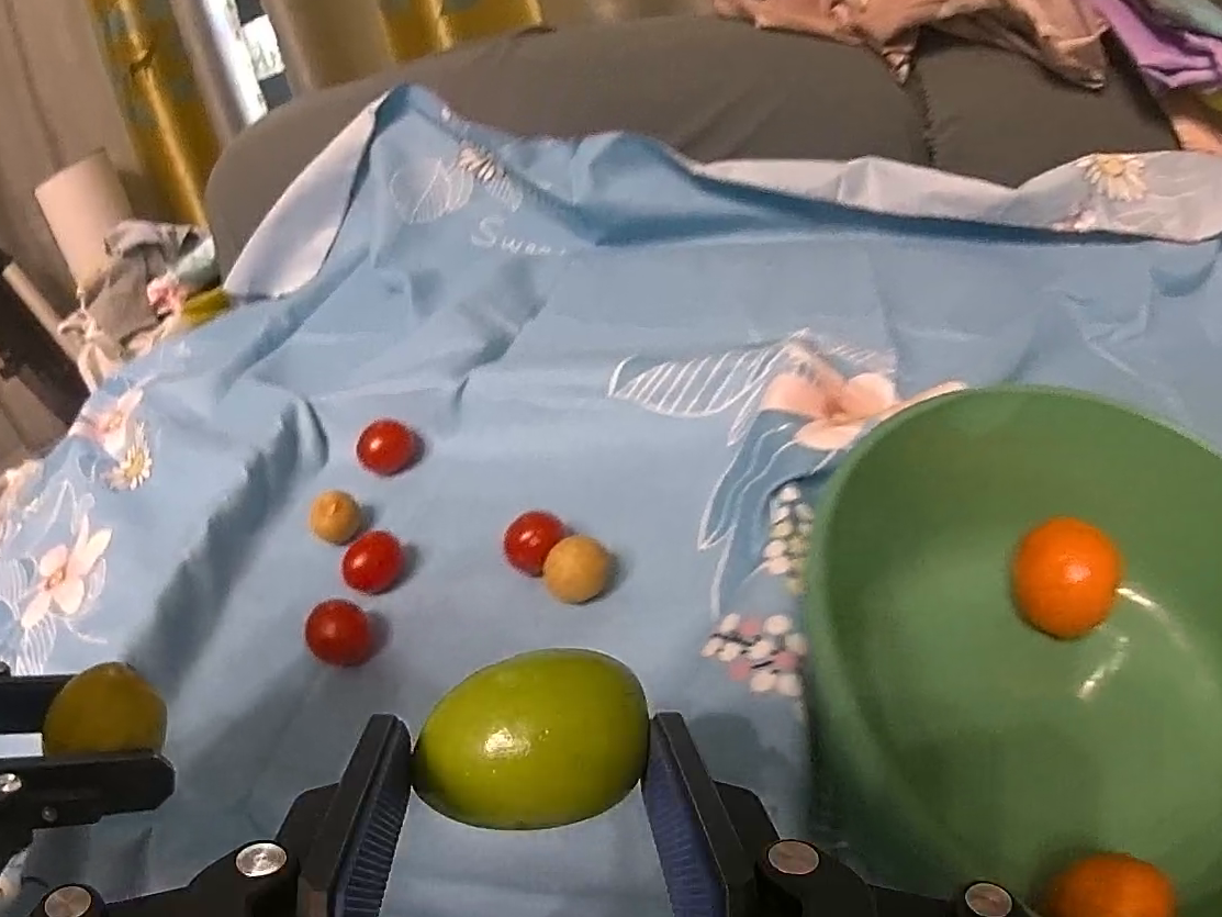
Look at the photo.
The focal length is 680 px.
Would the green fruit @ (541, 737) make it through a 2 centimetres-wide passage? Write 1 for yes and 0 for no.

0

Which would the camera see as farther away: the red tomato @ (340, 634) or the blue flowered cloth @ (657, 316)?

blue flowered cloth

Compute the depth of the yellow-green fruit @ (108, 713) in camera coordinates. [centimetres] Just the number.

15.1

